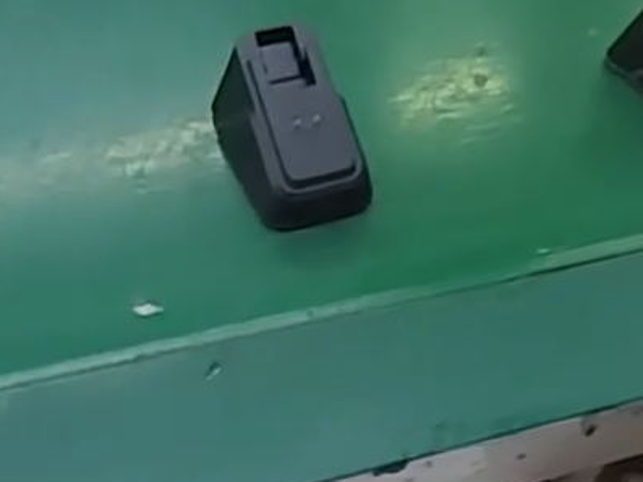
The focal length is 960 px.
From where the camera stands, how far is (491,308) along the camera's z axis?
1.056 ft

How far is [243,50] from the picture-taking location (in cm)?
33.4

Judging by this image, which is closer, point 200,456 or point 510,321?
point 200,456

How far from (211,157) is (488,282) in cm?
10.9

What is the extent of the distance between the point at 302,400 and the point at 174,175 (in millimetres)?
97

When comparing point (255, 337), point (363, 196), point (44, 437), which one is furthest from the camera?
point (363, 196)

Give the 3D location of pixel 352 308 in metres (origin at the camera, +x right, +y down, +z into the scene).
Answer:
(0.010, 0.022, 0.319)

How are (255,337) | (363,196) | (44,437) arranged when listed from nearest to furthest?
1. (44,437)
2. (255,337)
3. (363,196)

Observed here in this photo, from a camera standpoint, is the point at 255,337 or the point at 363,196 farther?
the point at 363,196

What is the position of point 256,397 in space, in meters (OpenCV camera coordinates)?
(-0.020, 0.049, 0.301)

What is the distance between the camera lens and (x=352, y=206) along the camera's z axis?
0.339m

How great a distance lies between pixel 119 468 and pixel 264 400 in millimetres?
50

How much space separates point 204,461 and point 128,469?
0.077 feet

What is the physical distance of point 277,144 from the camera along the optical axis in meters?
0.326

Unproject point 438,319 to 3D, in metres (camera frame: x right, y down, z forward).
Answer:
(0.039, 0.026, 0.320)

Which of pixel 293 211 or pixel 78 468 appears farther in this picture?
pixel 293 211

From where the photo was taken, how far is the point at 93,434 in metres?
0.276

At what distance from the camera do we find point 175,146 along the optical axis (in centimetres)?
35.5

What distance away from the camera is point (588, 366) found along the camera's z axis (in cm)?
31.1

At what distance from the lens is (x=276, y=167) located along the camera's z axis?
0.325 metres

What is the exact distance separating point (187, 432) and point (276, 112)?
11.2cm

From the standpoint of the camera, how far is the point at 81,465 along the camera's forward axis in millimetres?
273

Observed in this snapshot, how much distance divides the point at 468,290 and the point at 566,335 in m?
0.035
